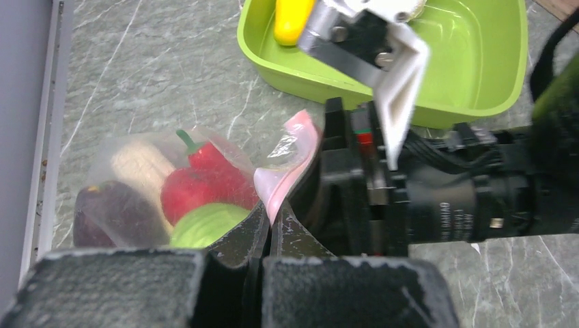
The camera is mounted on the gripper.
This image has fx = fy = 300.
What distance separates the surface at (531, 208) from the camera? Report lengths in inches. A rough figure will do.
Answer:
Maybe 5 inches.
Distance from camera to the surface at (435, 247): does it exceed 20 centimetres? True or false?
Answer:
true
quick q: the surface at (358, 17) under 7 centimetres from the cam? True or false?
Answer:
false
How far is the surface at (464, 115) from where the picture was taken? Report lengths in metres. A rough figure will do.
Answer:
0.33 metres or so.
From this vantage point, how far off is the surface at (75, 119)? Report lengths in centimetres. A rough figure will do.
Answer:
I'd say 42 centimetres.
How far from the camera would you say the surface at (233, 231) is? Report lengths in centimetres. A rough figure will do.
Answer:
It's roughly 9 centimetres from the lens.
